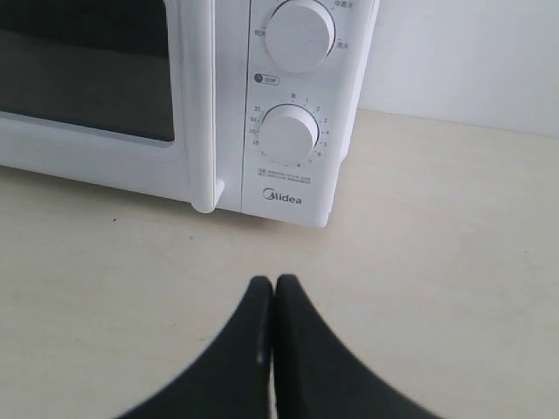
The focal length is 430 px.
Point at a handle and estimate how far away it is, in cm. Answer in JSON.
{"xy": [196, 13], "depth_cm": 27.9}
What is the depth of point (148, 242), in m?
0.395
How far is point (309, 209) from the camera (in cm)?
38.5
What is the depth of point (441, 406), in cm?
28.6
